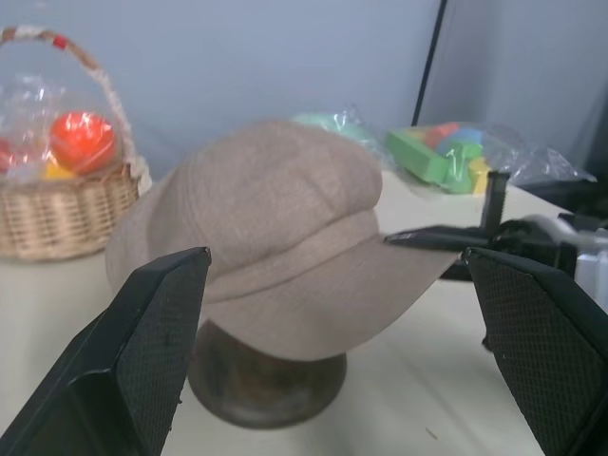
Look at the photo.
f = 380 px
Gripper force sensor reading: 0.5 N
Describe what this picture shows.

A brownish-grey cap sits on a dark stand on a pale table, with a black gripper at its brim, a wicker basket and colourful toy-like items in clear plastic behind it, and black gripper fingers in the foreground.

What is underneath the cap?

A dark, rounded stand is underneath the cap.

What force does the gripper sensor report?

The gripper force sensor reports 0.5 N.

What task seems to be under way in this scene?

Handling a cap on a stand

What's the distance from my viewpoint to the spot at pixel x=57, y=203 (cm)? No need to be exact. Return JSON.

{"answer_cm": 44}

